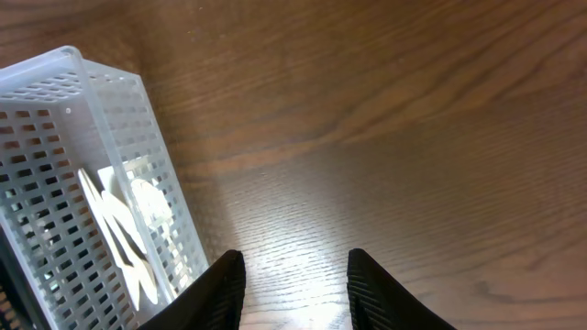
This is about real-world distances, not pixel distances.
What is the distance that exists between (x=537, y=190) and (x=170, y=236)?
35.3 cm

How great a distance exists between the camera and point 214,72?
29.3 cm

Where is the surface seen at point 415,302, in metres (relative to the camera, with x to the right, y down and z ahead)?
(0.026, 0.029, 0.061)

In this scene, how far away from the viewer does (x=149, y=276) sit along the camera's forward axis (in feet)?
1.069

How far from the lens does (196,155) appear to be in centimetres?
31.2

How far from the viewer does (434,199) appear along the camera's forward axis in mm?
298

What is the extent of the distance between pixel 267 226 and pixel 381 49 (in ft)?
0.691

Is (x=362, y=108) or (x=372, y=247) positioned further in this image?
(x=372, y=247)

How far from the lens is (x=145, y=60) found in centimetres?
29.7

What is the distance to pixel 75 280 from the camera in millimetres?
288

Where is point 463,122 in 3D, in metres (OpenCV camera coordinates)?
(0.164, -0.039, 0.281)

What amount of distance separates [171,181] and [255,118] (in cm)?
10.8

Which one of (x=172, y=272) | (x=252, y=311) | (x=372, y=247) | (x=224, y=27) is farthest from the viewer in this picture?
(x=252, y=311)

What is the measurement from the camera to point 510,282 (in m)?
0.308

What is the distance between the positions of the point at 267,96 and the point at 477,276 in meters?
0.287

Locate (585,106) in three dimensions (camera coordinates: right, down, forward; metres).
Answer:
(0.268, -0.052, 0.268)

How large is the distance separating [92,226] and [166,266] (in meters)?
0.135

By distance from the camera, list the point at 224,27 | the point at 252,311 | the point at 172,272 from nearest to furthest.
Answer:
the point at 172,272 → the point at 224,27 → the point at 252,311

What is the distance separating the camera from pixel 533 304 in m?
0.310

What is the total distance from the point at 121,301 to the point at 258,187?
205 mm

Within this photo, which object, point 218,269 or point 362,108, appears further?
point 362,108

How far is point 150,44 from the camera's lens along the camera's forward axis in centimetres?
29.3
